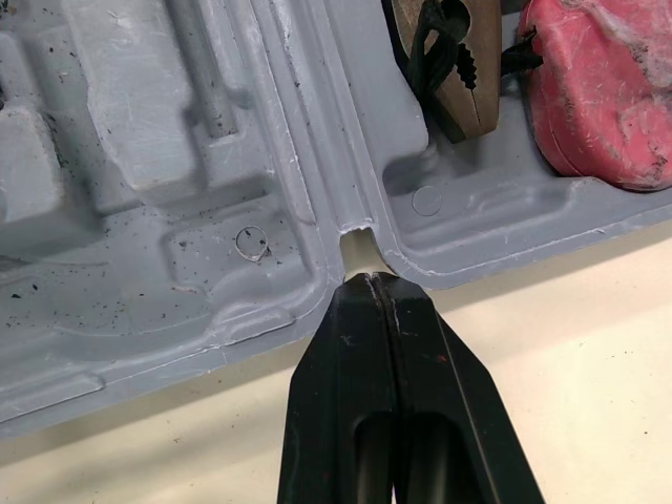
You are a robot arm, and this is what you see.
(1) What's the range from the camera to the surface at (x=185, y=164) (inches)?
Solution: 3.7
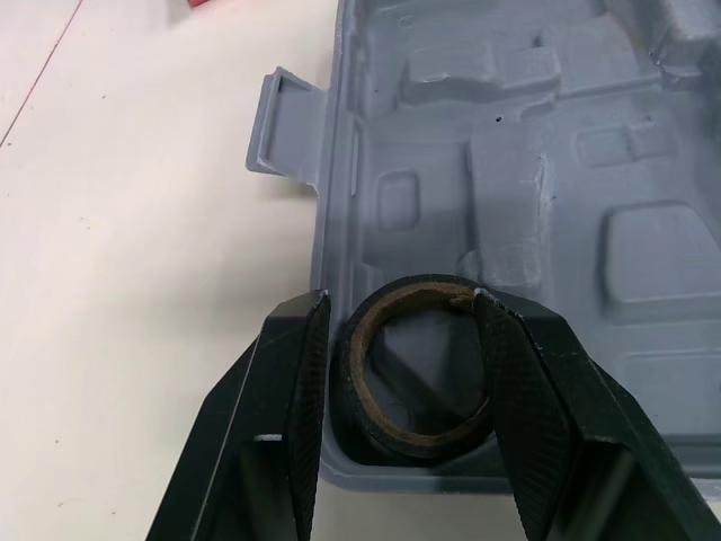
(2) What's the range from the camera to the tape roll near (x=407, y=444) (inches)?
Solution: 3.4
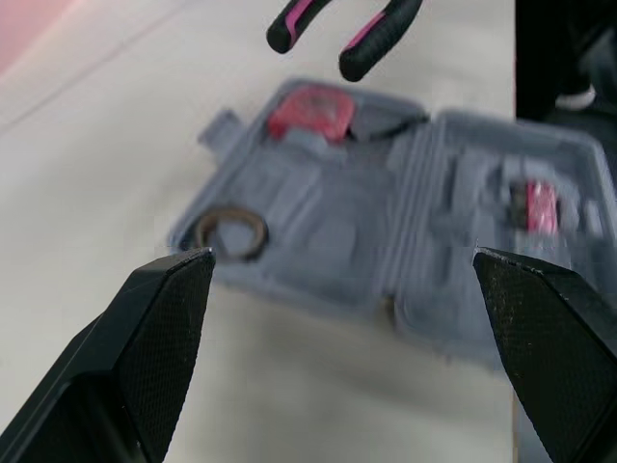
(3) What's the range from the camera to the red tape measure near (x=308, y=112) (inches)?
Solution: 11.8
